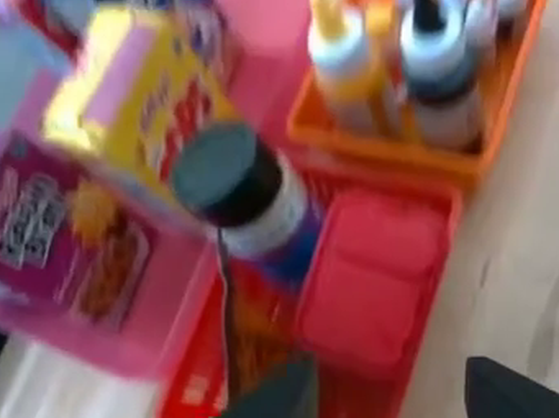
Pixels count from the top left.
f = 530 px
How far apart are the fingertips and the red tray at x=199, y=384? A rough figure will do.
About 18 cm.
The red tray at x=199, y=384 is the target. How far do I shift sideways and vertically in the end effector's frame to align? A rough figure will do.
Left 8 cm, then down 8 cm.
